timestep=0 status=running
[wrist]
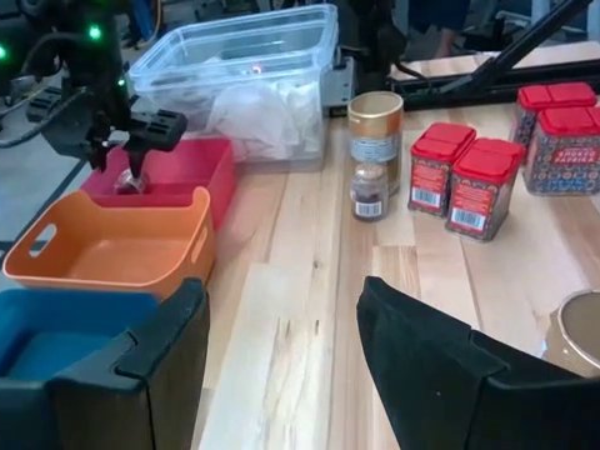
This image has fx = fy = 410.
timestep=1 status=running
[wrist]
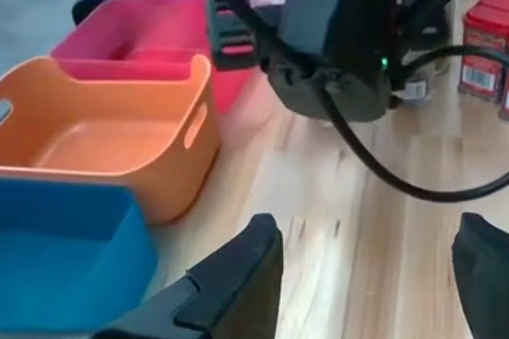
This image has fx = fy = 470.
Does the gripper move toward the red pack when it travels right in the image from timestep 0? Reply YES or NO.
YES.
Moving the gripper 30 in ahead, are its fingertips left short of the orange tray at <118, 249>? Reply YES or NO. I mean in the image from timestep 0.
NO.
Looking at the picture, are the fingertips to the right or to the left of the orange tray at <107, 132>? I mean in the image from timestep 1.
Right.
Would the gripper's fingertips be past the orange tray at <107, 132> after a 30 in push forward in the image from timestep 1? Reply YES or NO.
YES.
